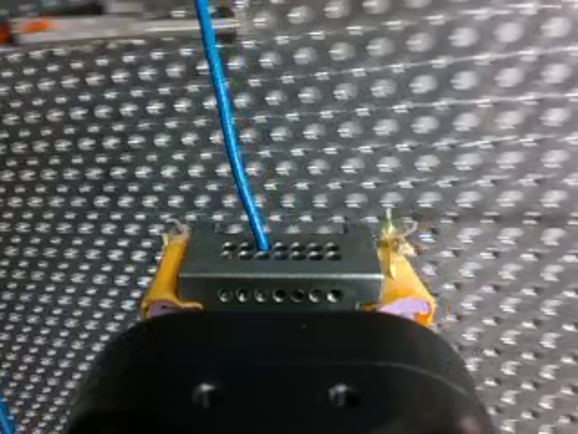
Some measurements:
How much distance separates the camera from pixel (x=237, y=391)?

About 7.2 centimetres.

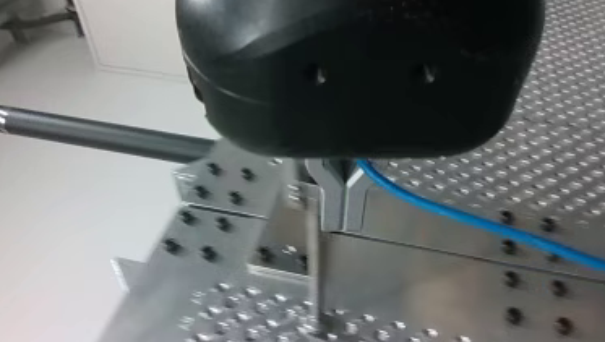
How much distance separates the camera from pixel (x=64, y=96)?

About 173.2 centimetres.

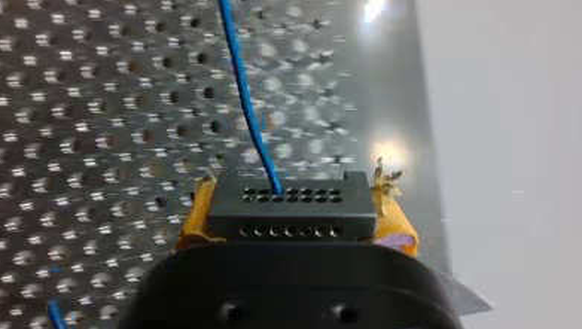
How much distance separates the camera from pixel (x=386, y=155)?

About 27.6 centimetres.

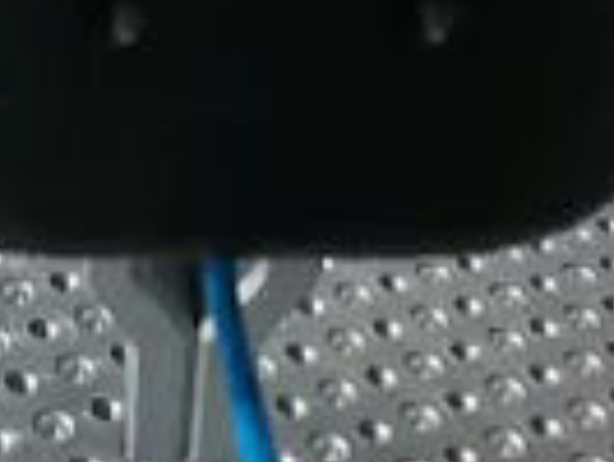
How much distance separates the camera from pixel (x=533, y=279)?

About 39.2 centimetres.

